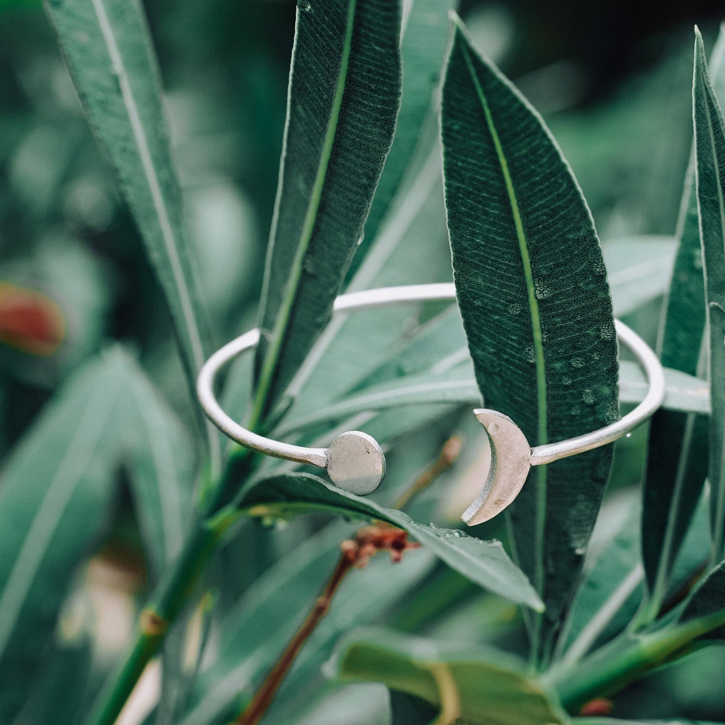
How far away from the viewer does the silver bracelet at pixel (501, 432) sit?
Around 5.4 inches.

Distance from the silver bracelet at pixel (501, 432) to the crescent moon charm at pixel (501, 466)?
Around 0.2 inches.

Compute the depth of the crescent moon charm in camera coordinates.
Around 5.5 inches.

